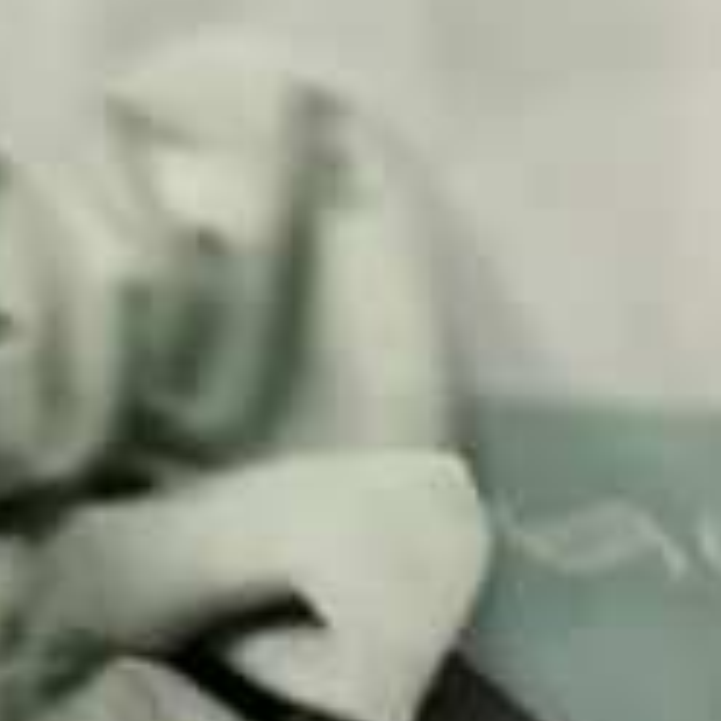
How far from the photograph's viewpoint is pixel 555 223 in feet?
0.581

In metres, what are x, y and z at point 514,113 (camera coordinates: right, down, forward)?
(0.021, -0.033, 0.179)

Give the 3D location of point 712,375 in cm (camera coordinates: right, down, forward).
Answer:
(4.4, 0.2, 16.5)

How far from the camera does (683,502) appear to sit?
0.171 m

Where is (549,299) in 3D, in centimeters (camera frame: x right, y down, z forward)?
(2.6, -0.8, 18.0)

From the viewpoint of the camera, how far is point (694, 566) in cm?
17.0

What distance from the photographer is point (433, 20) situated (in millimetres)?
188

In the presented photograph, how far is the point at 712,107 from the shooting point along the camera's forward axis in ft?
0.516

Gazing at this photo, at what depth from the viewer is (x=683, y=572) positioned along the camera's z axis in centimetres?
17.2

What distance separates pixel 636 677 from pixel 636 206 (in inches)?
2.47

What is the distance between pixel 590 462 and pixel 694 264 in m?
0.032

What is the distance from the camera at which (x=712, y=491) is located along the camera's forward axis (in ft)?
0.549

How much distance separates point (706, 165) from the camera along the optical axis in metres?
0.159

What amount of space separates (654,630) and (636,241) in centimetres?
5.2

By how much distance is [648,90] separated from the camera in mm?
163

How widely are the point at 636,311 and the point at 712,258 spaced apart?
13mm
